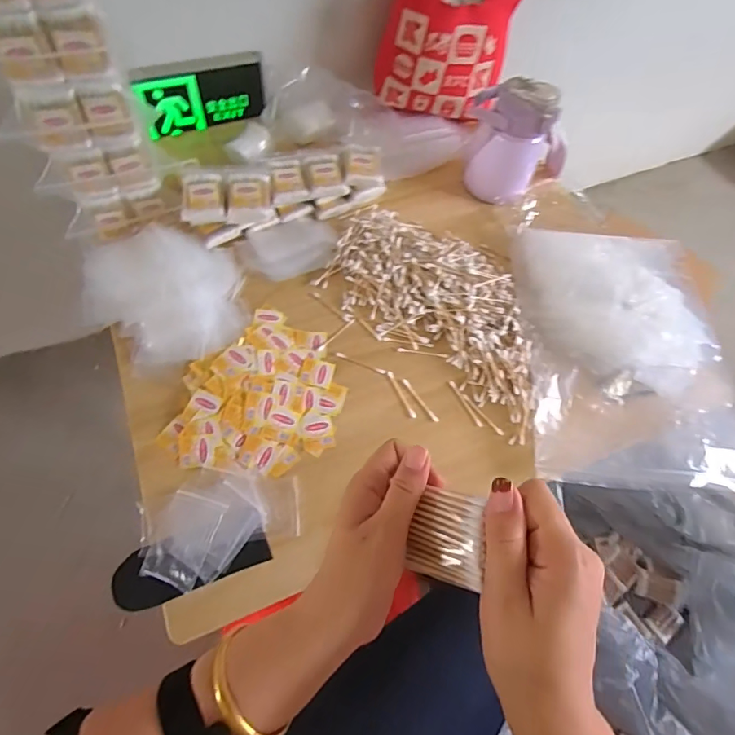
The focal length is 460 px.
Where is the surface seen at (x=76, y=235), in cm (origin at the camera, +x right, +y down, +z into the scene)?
(-41.5, -18.8, 63.5)

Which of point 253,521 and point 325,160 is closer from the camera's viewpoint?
point 253,521

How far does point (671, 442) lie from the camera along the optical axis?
58.1 cm

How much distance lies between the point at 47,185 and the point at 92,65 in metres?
0.17

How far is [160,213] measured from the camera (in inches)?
26.02

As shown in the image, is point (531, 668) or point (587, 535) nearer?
point (531, 668)

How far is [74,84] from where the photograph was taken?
50.3cm

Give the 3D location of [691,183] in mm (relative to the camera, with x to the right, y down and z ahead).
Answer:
(1087, -622, 1563)

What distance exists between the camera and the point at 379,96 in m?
0.80

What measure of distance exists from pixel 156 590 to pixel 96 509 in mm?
714

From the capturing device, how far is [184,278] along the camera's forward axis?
2.024 ft

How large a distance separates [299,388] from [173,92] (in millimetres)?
542

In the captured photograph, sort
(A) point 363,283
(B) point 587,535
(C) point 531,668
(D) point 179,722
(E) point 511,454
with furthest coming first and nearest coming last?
(B) point 587,535, (A) point 363,283, (E) point 511,454, (D) point 179,722, (C) point 531,668

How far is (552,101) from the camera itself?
630 mm

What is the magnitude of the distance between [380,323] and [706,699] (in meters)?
0.78

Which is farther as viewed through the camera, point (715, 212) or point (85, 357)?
point (715, 212)

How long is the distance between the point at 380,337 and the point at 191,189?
0.33 meters

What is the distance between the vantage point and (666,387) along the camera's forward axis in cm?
61.6

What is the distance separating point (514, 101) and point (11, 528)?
4.032ft

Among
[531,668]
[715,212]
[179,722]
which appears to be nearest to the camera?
[531,668]

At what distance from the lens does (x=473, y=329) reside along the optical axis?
63.4cm

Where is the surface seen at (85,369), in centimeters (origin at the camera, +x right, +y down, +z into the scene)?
(-67.4, 0.3, 108.1)

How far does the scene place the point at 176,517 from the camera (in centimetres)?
52.7
